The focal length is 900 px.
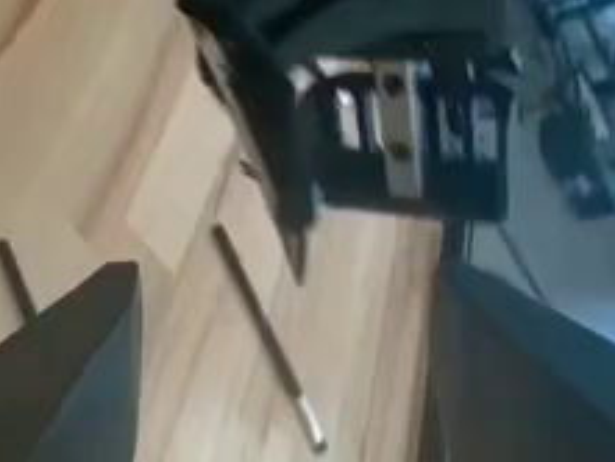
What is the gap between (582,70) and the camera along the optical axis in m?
4.355

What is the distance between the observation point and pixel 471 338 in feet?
0.318

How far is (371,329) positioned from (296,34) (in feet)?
1.495

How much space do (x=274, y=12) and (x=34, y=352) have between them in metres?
0.083

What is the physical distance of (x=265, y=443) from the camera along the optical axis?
46.6cm

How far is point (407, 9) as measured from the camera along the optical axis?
0.183 meters

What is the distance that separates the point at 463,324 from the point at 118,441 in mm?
38

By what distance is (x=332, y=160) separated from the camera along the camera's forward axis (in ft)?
0.814

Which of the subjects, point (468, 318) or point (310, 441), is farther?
point (310, 441)

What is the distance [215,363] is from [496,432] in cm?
35.9

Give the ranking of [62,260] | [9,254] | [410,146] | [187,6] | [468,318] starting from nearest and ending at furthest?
[468,318], [187,6], [410,146], [9,254], [62,260]

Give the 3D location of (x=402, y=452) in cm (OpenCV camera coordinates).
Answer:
(5.7, 13.9, 59.6)

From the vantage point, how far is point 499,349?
0.091m

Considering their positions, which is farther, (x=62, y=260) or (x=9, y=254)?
(x=62, y=260)

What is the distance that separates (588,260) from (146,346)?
4.020m

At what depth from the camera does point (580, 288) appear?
4.148m

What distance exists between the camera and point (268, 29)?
14.7cm

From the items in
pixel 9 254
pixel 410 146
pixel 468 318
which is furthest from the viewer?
pixel 9 254

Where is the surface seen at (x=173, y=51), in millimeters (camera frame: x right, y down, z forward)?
(-72, -96, 471)

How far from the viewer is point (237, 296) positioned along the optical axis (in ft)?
1.548

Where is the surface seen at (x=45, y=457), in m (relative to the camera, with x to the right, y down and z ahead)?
(-0.018, 0.015, 0.062)
